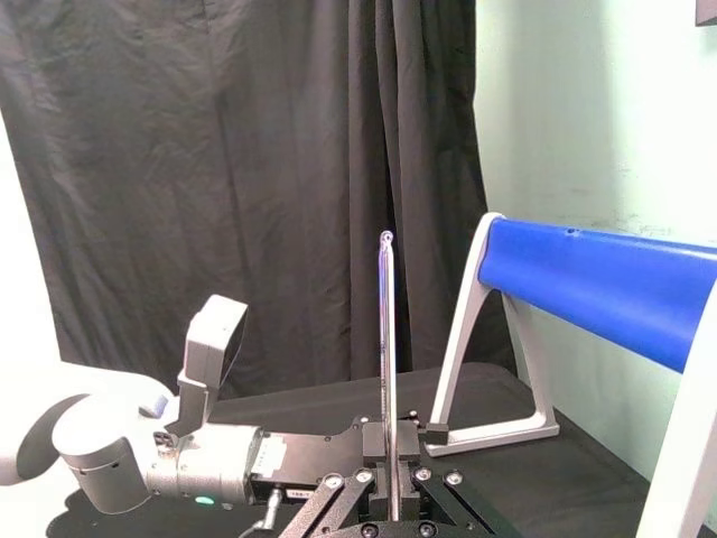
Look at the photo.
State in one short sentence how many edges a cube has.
A cube has 12 edges.
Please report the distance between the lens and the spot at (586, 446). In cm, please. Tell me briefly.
Roughly 50.9 centimeters.
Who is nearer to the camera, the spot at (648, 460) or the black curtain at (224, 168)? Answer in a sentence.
The spot at (648, 460) is closer.
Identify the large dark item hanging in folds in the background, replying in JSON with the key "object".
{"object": "curtain"}
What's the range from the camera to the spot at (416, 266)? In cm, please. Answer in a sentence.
The depth is 92.3 centimeters.
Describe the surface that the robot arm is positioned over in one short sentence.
It is a flat, dark surface.
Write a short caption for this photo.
Robot arm beside a blue-and-white stand
